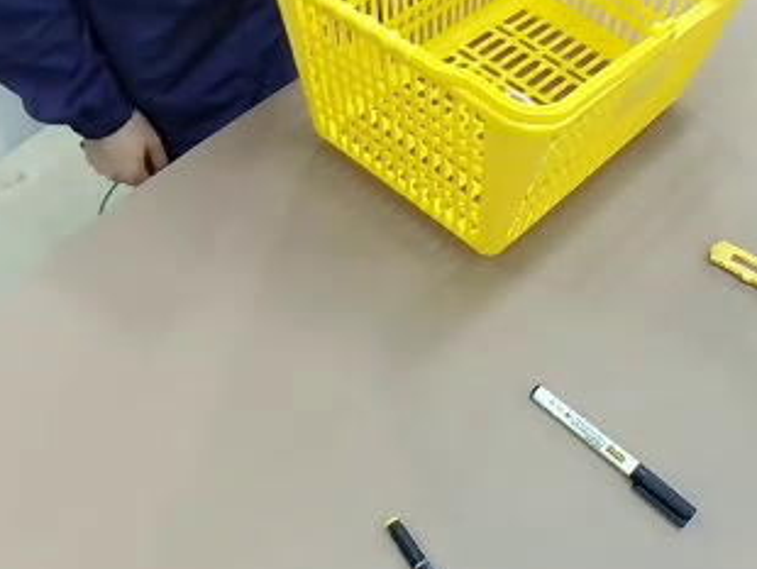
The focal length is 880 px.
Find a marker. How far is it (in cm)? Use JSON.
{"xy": [641, 477], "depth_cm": 57.6}
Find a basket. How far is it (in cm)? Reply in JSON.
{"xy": [484, 45], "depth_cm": 75.2}
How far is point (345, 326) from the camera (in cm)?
61.4
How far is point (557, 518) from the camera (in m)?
0.566
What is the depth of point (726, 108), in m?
0.758
